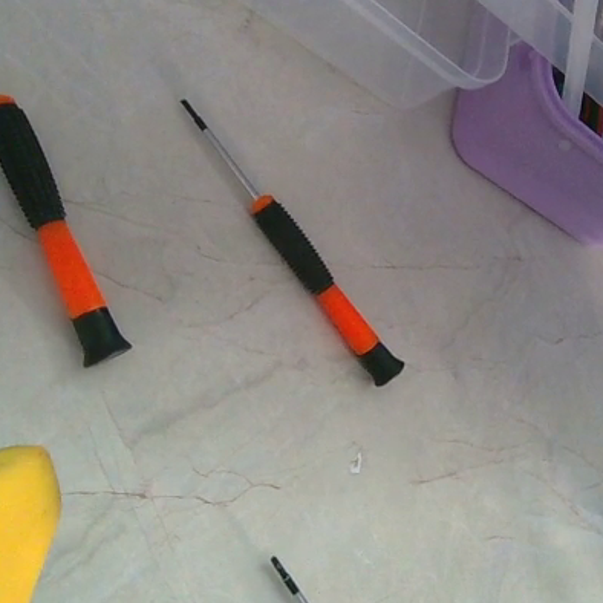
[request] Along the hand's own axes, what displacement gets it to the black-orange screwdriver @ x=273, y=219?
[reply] left 3.3cm, down 2.4cm and forward 16.0cm
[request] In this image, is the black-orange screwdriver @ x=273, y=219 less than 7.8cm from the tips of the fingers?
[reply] no
